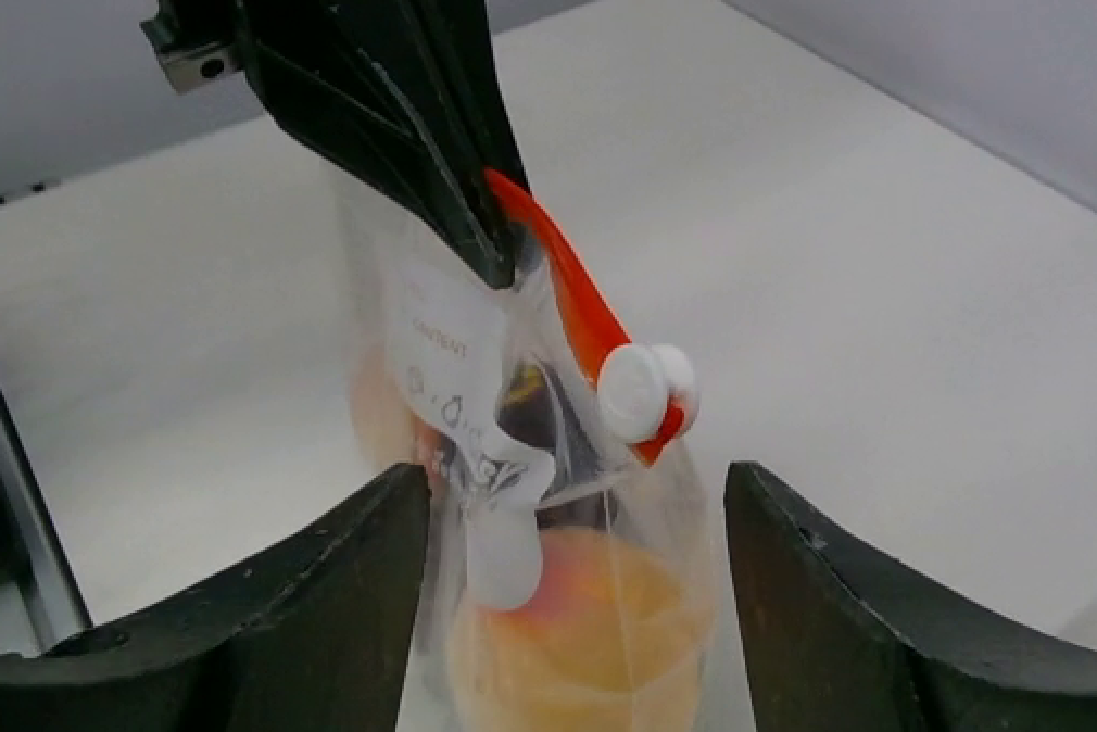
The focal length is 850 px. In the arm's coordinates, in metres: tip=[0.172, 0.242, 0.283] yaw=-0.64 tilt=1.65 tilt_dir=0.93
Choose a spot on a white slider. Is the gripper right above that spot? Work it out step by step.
White slider: pixel (646, 392)
Going straight down, the gripper lands at: (575, 483)
Error right in the image ≈ 0.010 m
Error up in the image ≈ -0.004 m
Image right, in the arm's axes = (cos(yaw), sin(yaw)) = (cos(-0.64), sin(-0.64)) = (0.802, -0.597)
Image up, in the arm's axes = (-sin(yaw), cos(yaw)) = (0.597, 0.802)
Move = error right × image right + error up × image up = 0.010 × (0.802, -0.597) + (-0.004) × (0.597, 0.802) = (0.006, -0.009) m
New position = tip + move = (0.172, 0.242) + (0.006, -0.009) = (0.178, 0.233) m
Distance to move = √(0.006² + (-0.009)²) = 0.011 m
Lined up (within 0.02 m)? 0.011 < 0.02, so yes
